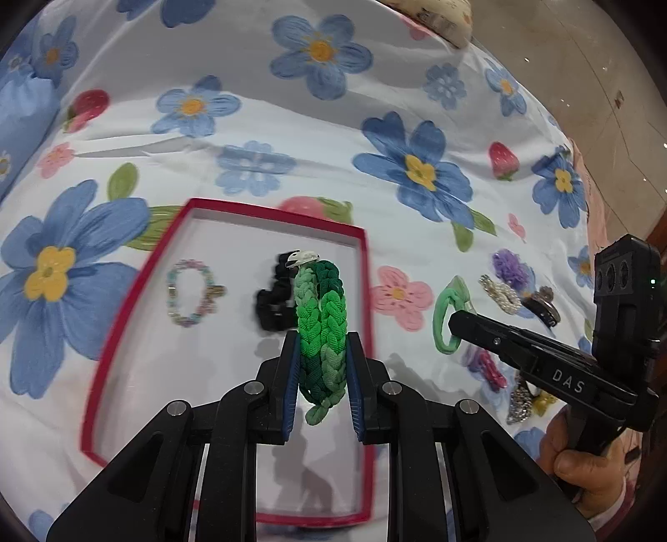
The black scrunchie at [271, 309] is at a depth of 213 millimeters.
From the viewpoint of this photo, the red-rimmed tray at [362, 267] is 270 millimeters away.
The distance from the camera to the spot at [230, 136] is 330 millimeters.
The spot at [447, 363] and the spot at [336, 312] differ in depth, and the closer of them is the spot at [336, 312].
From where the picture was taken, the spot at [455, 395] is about 216 millimeters away.
